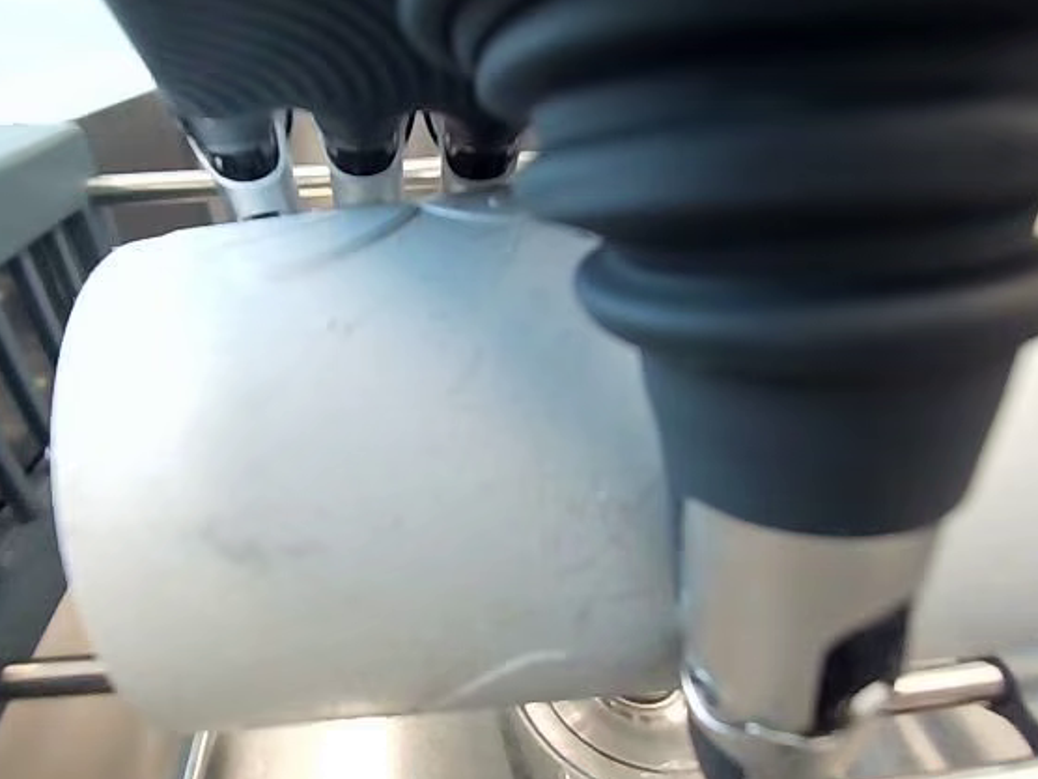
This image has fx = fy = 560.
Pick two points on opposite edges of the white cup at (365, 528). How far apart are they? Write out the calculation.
True size ≈ 8.2 cm
Endpoints: (336, 209), (382, 714)
Size in the image = √((382 − 336)² + (714 − 209)²) = 507 px
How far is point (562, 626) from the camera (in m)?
0.080
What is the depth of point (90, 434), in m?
0.080
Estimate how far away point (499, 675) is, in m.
0.083
